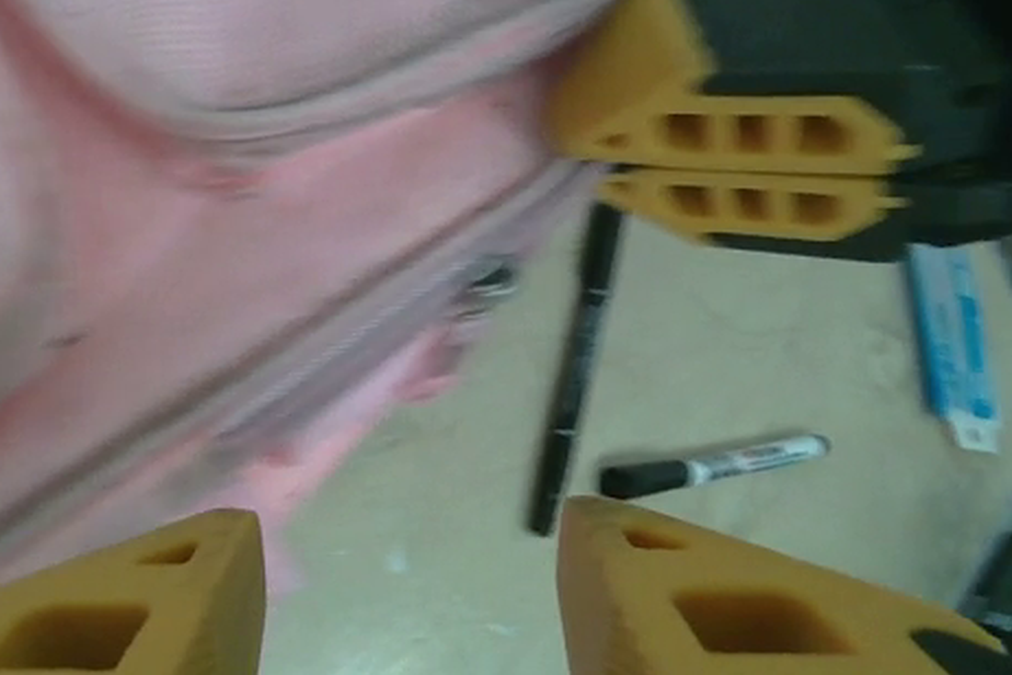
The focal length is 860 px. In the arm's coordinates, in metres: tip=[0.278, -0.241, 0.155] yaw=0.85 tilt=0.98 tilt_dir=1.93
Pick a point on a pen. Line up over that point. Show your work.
Pen: pixel (577, 362)
Spot straight below the gripper: (62, 544)
Error right in the image: about 0.172 m
Error up in the image: about 0.065 m
Image right, in the arm's axes = (cos(yaw), sin(yaw)) = (cos(0.85), sin(0.85)) = (0.660, 0.751)
Image up, in the arm's axes = (-sin(yaw), cos(yaw)) = (-0.751, 0.660)
Move = error right * image right + error up * image up = 0.172 * (0.660, 0.751) + 0.065 * (-0.751, 0.660) = (0.065, 0.172) m
Target = tip + move = (0.278, -0.241) + (0.065, 0.172) = (0.343, -0.069) m
Distance to move = sqrt(0.065^2 + 0.172^2) = 0.184 m
Lined up before the move (within 0.02 m)? 0.184 >= 0.02, so no
